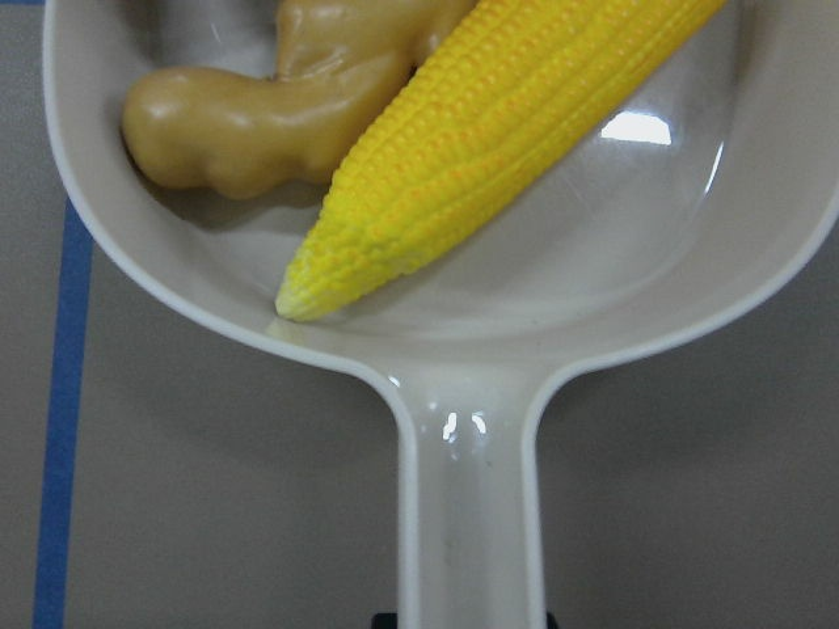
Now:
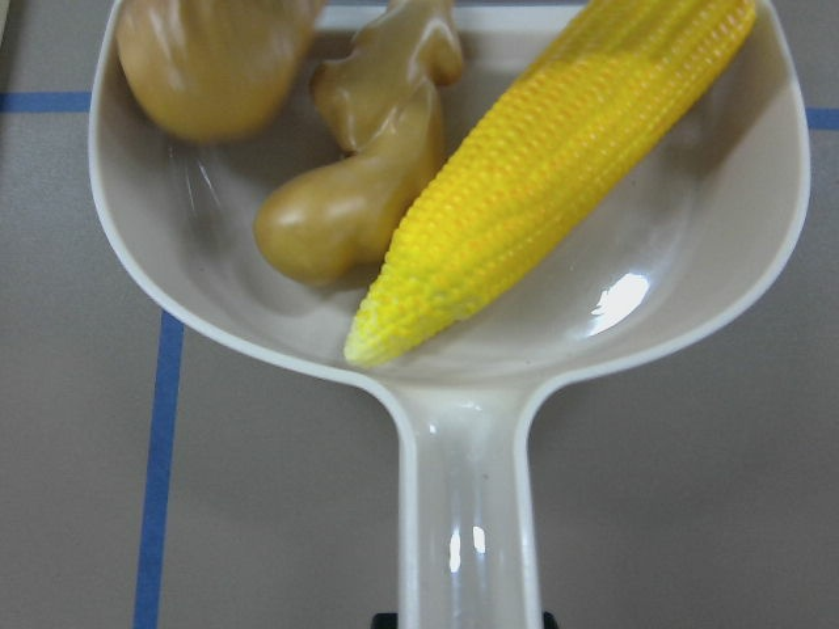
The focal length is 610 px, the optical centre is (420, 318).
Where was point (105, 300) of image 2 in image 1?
out of view
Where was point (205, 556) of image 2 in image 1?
[118, 580]
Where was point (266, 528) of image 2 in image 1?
[196, 546]
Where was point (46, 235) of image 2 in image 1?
out of view
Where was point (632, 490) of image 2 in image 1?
[650, 499]
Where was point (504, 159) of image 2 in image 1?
moved
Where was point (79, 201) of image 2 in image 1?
out of view
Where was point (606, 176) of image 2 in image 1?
moved
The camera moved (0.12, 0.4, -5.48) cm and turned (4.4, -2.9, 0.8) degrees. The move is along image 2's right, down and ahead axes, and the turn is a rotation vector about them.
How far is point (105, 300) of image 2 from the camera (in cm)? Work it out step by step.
Same point in image 1: out of view, so can't triangulate
Estimated depth ≈ 26.6 cm
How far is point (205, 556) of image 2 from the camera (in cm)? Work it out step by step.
Same point in image 1: (118, 580)
Lens distortion: small
Corrected for the turn = (118, 580) rotated by (-4.4, 2.9, -0.8) degrees = (149, 635)
Parallax in y = 635 - 556 = 79 px
Pixels from centre = 635 - 318 = 317 px
Depth = (focal length × move down - pixels from centre × move ahead) / parallax = (610 × 0.4 - 317 × (-5.48)) / 79 = (244 - (-1737.16)) / 79 = 1981.16 / 79 = 25.1 cm
